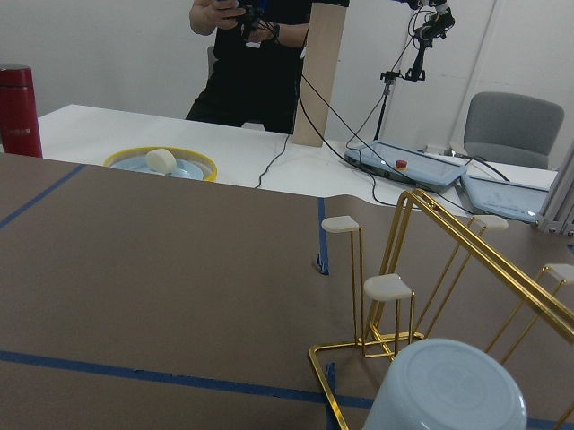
In camera coordinates, the spot at pixel (139,55) has a depth of 239.0 cm.
Measured from the camera, the spot at pixel (67,342) is 36.7 cm away.
Looking through the camera, the spot at pixel (39,20) is about 229.4 cm away.
The distance between the camera and the spot at pixel (202,271) comes out to 48.1 cm.
The camera sees the spot at pixel (110,184) at a depth of 64.5 cm.
By my estimate, the spot at pixel (66,77) is 244.7 cm from the camera.
